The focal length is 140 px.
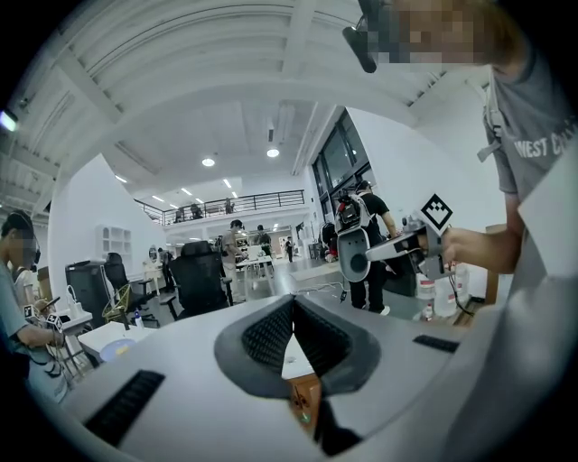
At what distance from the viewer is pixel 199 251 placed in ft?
4.47

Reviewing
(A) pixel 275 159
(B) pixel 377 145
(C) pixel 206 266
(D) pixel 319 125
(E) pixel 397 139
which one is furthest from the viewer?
(A) pixel 275 159

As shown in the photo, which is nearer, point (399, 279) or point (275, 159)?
point (399, 279)

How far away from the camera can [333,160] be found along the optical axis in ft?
15.06

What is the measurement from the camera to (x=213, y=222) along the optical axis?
5899 mm

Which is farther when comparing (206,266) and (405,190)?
(405,190)

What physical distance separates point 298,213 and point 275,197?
4.787ft

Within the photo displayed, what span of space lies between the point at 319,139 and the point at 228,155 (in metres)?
4.17

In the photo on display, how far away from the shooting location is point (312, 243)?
6295 millimetres

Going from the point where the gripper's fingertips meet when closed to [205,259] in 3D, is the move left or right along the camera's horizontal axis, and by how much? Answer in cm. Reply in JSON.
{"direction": "left", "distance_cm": 95.6}

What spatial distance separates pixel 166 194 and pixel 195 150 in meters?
3.76

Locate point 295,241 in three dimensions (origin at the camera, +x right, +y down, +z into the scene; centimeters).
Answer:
(29.3, 62.1, 757.9)

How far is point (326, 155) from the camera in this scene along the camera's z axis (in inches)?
196.16

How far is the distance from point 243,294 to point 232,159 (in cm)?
601.2

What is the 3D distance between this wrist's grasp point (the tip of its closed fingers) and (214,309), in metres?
1.41

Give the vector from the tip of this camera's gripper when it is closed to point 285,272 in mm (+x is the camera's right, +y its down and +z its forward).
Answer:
(-168, 1371, 4403)

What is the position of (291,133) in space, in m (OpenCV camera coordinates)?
(0.029, -3.979, 4.868)

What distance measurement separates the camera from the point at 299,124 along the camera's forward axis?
4.43 meters

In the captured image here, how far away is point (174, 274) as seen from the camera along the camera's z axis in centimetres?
120.4

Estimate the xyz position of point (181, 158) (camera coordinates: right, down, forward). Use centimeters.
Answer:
(-494.2, -328.9, 480.5)

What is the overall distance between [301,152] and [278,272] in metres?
5.08

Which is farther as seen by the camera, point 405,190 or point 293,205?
point 293,205

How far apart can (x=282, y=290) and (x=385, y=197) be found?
2873mm

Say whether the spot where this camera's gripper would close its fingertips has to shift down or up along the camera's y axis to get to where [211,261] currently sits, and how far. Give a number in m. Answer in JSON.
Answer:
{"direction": "down", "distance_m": 0.294}

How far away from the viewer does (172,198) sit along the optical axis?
649.8cm

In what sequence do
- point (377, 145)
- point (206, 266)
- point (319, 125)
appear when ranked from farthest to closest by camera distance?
1. point (319, 125)
2. point (377, 145)
3. point (206, 266)

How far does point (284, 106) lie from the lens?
11.916 ft
